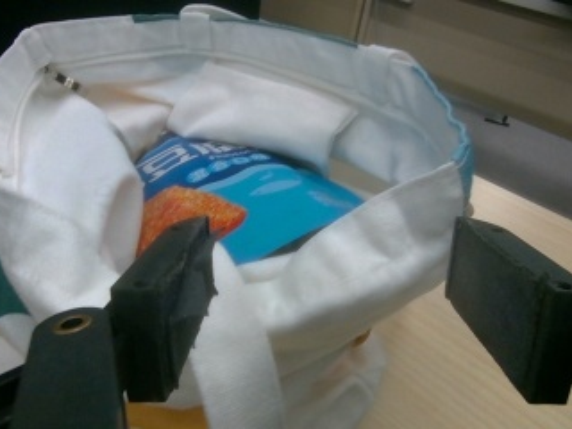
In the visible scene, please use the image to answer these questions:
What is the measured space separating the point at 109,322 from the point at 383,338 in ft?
0.830

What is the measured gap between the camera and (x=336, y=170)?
0.257 metres

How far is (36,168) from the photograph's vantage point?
227 millimetres

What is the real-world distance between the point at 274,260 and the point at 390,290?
0.052 metres

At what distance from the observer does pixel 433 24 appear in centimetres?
148.8

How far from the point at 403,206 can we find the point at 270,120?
0.158 m

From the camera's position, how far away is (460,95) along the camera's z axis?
156.2 centimetres

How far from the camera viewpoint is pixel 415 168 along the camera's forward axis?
0.207 metres

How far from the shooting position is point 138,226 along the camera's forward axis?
0.678ft

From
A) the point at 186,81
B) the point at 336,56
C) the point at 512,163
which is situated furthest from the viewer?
the point at 512,163

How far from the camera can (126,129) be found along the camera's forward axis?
12.10 inches

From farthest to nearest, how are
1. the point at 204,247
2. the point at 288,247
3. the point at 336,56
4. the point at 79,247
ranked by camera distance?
the point at 336,56
the point at 288,247
the point at 79,247
the point at 204,247

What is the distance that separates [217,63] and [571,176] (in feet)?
7.205

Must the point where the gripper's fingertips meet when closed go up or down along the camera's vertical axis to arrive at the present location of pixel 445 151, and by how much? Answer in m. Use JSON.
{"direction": "up", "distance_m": 0.035}

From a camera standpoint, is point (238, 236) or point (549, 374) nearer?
point (549, 374)

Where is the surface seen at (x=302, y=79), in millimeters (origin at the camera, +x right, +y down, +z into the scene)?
(12, -95, 271)

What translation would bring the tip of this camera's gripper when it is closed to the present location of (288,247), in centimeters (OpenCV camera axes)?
(-1.0, 0.8, 6.3)

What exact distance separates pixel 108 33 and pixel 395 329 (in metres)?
0.320

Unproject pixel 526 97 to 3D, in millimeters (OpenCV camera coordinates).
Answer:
(898, -438, 1421)

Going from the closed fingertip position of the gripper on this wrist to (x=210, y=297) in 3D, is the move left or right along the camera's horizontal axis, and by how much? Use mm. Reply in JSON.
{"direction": "left", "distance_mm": 34}

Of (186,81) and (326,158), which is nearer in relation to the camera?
(326,158)

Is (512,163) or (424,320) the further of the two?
(512,163)

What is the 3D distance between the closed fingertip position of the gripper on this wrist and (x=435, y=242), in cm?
4.9

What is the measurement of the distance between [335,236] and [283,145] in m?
0.136

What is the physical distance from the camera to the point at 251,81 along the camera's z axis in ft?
0.976

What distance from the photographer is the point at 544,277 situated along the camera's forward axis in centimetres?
6.8

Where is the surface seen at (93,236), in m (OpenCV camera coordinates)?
(-0.079, 0.009, 0.161)
